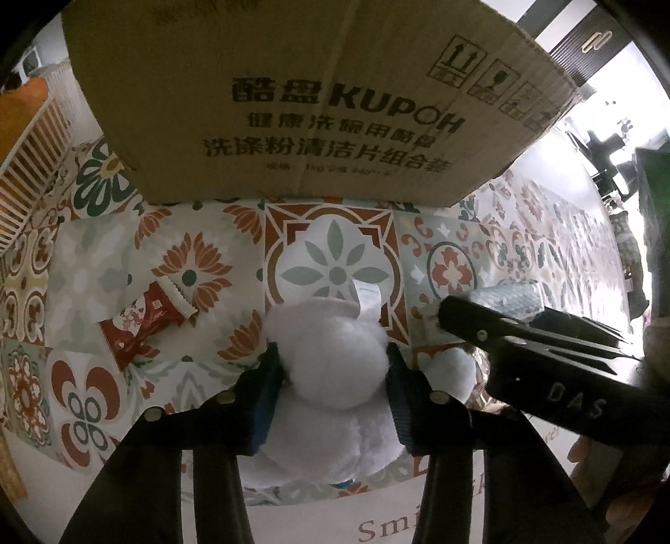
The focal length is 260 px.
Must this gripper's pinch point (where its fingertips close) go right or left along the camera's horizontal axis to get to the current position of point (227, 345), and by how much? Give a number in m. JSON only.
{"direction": "left", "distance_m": 0.059}

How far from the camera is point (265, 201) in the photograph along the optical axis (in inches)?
6.32

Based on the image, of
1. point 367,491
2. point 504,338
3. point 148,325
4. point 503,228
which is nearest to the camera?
point 504,338

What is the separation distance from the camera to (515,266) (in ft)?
0.683

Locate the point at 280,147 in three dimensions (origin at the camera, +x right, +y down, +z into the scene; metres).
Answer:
(-0.025, -0.066, 0.110)

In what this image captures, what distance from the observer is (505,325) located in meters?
0.085

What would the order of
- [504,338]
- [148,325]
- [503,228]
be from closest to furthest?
[504,338] < [148,325] < [503,228]

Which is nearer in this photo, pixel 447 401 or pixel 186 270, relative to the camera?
pixel 447 401

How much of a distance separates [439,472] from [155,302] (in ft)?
0.474

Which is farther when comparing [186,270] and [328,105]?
[186,270]

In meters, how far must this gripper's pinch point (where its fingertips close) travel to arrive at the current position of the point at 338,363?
0.038

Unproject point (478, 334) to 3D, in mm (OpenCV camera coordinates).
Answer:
(64, 22, 99)

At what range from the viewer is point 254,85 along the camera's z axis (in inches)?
2.79

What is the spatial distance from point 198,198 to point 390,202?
13.5 cm

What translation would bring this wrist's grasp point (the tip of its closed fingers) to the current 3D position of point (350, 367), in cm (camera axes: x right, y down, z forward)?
(0.7, -0.4, -3.8)

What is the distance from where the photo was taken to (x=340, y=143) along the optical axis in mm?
112

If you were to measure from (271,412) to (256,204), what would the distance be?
12.8cm

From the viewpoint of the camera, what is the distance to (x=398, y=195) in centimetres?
16.8

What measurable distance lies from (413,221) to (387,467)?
0.179 metres

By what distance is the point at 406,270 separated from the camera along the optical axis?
0.174 m

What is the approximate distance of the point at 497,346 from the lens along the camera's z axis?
6.9cm

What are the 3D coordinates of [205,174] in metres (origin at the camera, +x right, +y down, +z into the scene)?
(-0.069, -0.060, 0.119)

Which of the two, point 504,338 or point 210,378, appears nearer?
point 504,338

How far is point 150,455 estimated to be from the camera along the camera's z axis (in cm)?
4.7

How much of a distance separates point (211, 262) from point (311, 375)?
96mm

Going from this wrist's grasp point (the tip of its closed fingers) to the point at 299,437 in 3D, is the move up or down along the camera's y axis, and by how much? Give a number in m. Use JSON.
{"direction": "down", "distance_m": 0.026}

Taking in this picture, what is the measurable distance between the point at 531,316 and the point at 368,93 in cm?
15.5
